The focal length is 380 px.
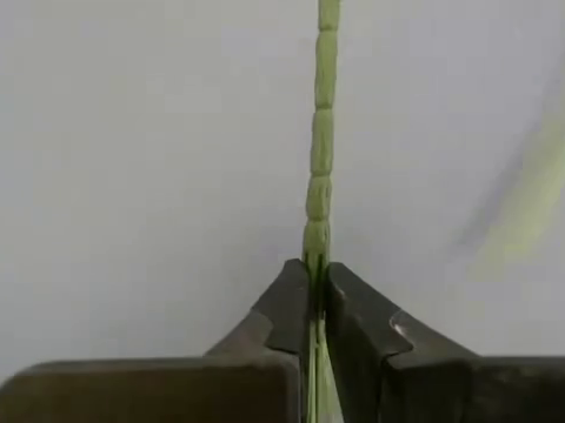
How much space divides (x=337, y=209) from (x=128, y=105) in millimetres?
85

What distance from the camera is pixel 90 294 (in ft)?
0.455

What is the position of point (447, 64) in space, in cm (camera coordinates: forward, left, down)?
(14.2, -6.2, -5.5)

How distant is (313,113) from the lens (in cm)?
14.0

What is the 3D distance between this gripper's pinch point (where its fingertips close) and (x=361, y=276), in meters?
0.039

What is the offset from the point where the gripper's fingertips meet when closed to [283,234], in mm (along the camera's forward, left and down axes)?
(32, 10, -12)

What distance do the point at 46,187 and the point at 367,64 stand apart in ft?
0.413

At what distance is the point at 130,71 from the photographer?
137 mm

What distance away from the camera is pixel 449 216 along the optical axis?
5.65 inches

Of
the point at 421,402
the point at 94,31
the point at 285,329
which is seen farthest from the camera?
the point at 94,31

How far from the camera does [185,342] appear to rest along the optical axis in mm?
140

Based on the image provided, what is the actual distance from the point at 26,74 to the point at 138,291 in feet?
0.289

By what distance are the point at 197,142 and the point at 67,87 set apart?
51mm

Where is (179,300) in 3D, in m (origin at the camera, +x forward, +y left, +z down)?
(0.140, 0.038, 0.033)

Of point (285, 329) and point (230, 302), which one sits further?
point (230, 302)

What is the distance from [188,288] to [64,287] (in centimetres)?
4.6

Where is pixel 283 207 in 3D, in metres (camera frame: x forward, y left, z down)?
(0.141, 0.000, -0.001)

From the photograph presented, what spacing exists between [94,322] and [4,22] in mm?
113

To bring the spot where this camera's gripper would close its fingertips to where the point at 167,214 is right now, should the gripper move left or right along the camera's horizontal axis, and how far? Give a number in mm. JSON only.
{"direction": "left", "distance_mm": 52}

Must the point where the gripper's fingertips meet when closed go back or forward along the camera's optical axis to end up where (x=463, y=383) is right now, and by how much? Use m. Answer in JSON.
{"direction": "back", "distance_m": 0.073}

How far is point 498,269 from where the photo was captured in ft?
0.474

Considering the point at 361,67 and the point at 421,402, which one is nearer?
the point at 421,402

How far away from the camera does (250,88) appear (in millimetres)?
139

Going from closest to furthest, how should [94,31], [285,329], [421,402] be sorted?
[421,402]
[285,329]
[94,31]

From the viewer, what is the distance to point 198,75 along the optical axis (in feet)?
0.454

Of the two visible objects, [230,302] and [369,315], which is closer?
[369,315]

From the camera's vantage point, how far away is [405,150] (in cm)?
14.2
